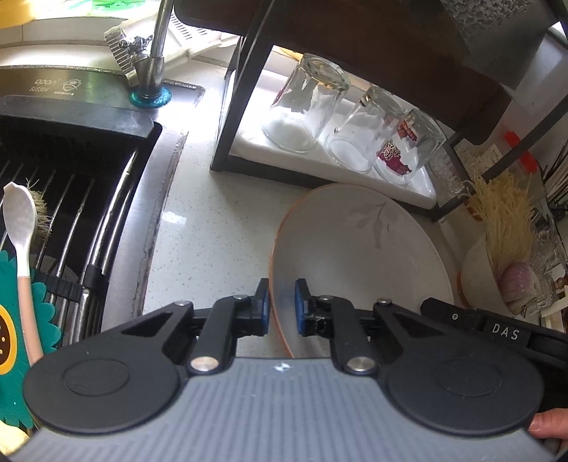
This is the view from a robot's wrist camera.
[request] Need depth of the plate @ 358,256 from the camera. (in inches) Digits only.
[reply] 8.5
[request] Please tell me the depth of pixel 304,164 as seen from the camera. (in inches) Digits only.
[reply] 9.2
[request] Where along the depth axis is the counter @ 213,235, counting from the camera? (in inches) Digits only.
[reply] 7.3
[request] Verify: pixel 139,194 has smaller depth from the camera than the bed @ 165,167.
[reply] no bed in view
